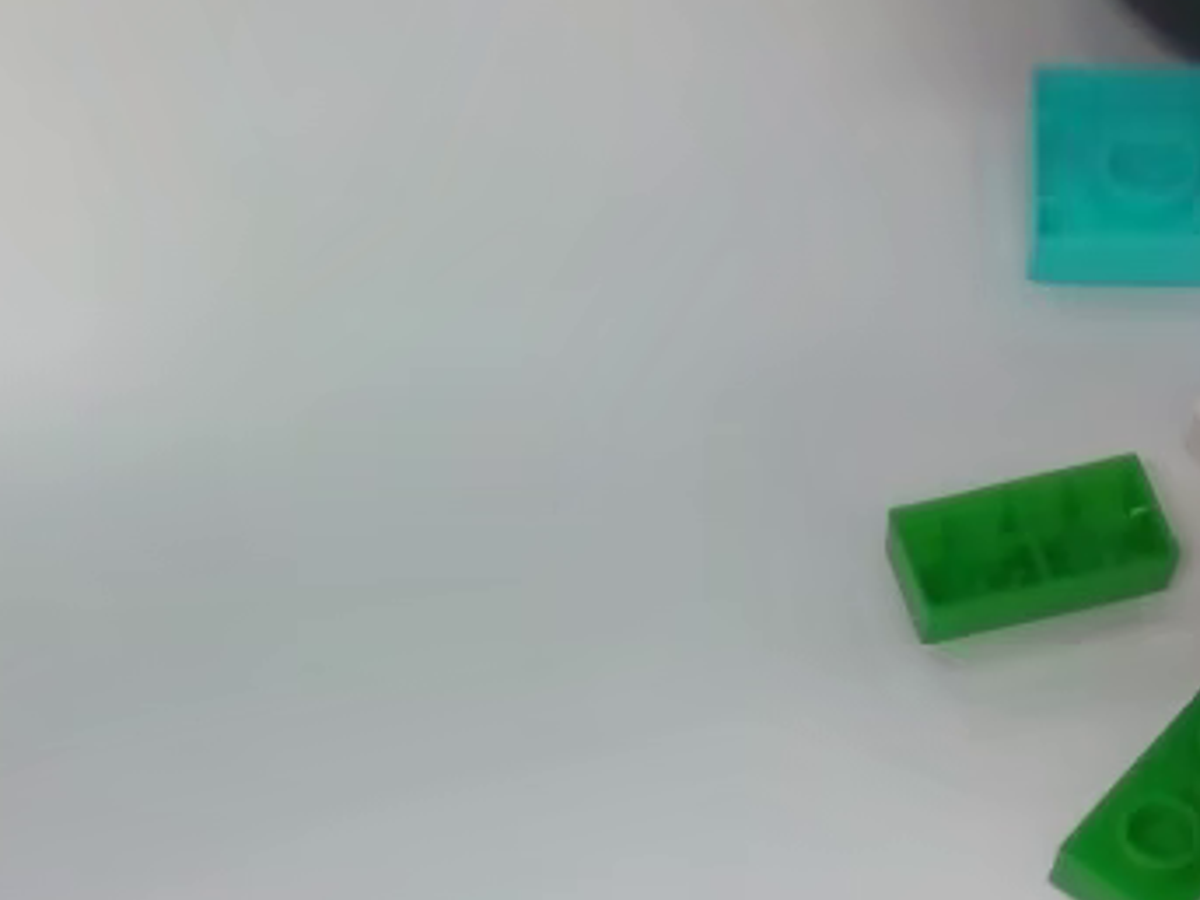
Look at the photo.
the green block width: 1.8 centimeters
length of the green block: 3.3 centimeters
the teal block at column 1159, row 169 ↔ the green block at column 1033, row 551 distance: 6.3 centimeters
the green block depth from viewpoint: 27.0 centimeters
